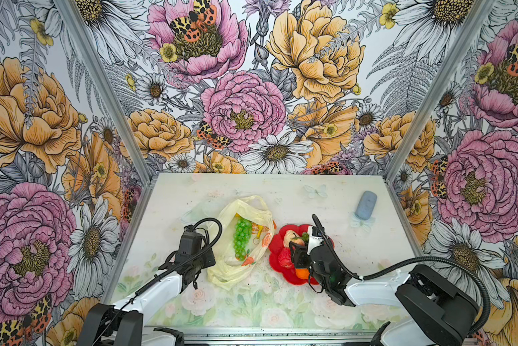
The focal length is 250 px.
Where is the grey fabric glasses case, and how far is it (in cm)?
(365, 208), 108.7 cm
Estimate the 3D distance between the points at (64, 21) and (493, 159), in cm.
130.3
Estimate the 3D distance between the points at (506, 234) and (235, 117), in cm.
94.6
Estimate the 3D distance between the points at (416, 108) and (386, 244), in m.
0.553
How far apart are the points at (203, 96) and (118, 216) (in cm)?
58.8
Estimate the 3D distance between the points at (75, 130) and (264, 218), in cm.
68.4
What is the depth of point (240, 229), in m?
0.981
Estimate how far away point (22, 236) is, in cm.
61.2
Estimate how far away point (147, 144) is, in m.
1.131
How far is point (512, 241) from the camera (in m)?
0.678
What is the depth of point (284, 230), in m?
0.994
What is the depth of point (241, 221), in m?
1.007
